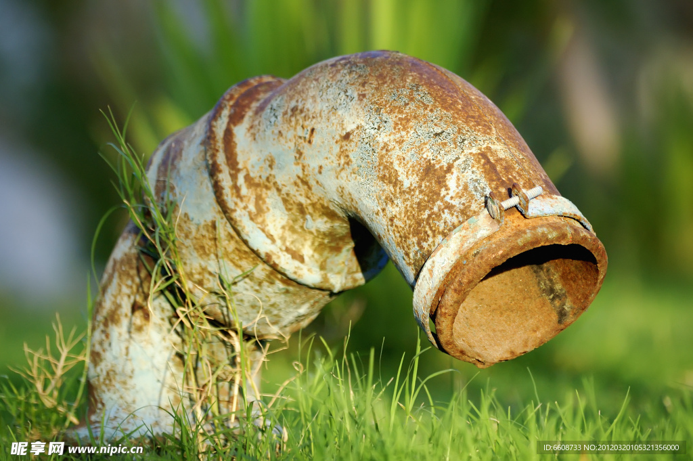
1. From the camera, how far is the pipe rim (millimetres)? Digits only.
555
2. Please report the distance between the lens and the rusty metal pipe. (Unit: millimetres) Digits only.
653
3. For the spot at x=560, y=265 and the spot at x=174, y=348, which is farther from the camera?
spot at x=174, y=348
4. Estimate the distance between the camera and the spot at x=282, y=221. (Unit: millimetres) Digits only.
657
